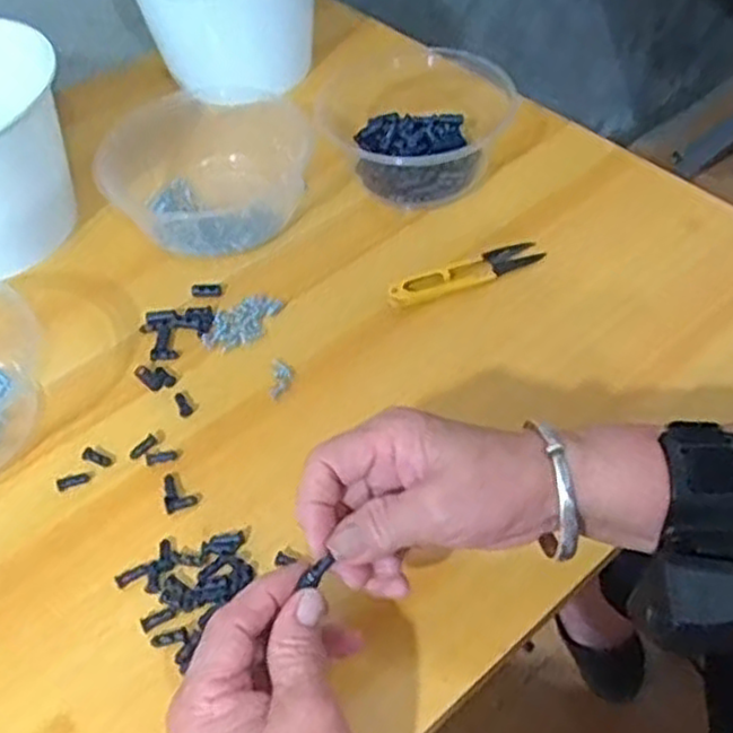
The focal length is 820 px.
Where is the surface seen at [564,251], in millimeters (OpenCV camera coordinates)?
(124, -72, 509)

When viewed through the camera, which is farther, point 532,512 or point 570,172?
point 570,172

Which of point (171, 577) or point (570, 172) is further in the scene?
point (570, 172)

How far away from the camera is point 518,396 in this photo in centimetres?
45.3

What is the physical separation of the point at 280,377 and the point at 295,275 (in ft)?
0.267

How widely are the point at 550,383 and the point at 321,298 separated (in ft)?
0.486

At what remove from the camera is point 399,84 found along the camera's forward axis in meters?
0.602

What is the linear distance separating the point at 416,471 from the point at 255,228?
26.6cm

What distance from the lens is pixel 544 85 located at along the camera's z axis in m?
1.012

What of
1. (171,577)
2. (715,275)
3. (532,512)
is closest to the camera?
(532,512)

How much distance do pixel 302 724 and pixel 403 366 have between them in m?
0.218

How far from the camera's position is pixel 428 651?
0.371 m

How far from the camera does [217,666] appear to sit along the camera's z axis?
1.008ft

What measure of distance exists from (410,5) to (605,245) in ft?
1.412

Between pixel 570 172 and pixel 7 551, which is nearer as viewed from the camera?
pixel 7 551

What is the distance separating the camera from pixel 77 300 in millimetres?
525

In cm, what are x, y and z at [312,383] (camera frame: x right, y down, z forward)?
(-3.1, 1.0, 46.6)

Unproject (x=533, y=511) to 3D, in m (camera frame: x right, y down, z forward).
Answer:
(0.066, 0.057, 0.322)

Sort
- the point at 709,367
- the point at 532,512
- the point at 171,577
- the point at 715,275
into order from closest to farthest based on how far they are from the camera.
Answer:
1. the point at 532,512
2. the point at 171,577
3. the point at 709,367
4. the point at 715,275

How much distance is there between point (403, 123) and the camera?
1.889 feet

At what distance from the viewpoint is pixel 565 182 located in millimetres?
540

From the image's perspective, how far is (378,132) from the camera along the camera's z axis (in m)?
0.567

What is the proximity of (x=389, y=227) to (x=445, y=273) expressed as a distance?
2.28 inches
